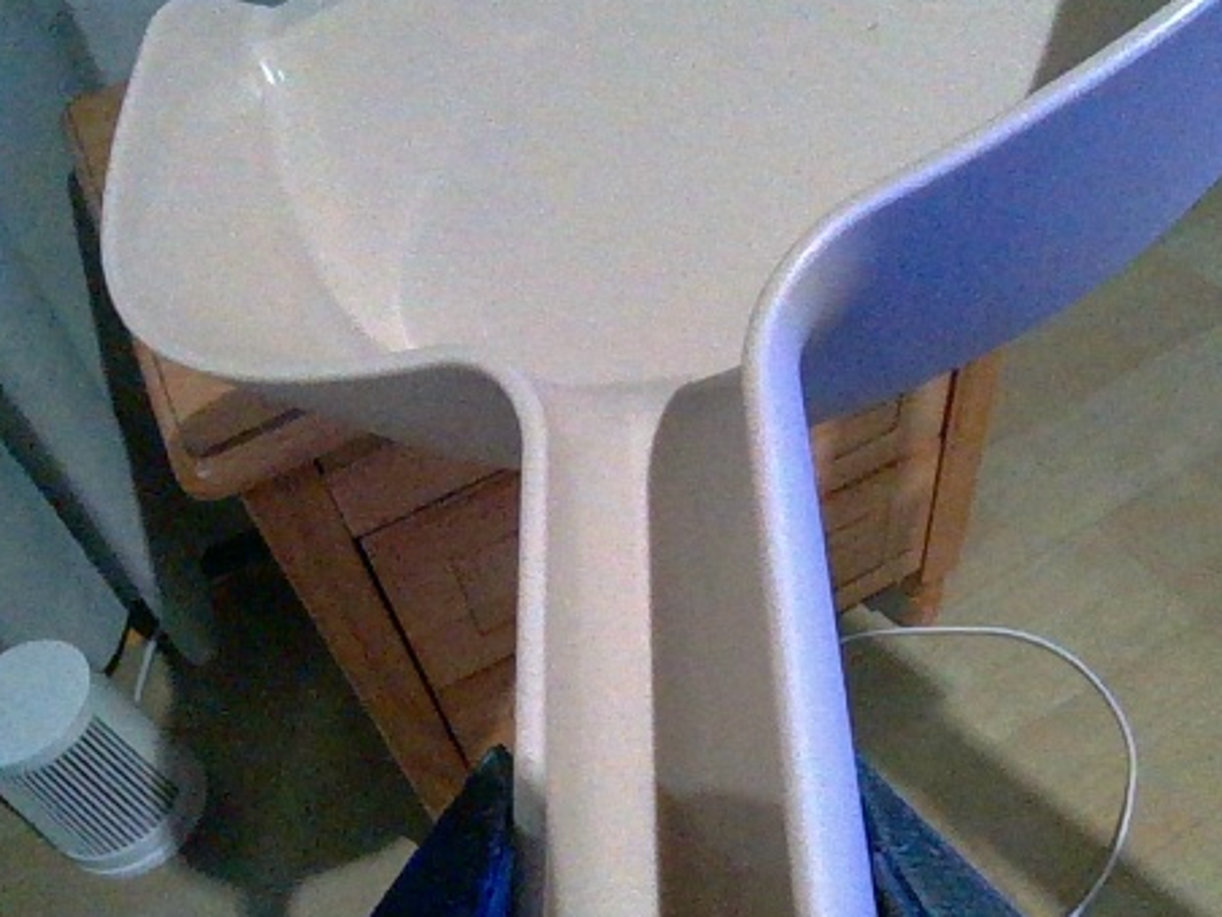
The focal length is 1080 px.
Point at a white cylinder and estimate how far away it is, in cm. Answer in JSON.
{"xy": [55, 739], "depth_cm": 75.9}
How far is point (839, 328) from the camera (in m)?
0.113
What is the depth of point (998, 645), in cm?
88.6
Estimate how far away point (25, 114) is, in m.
0.701
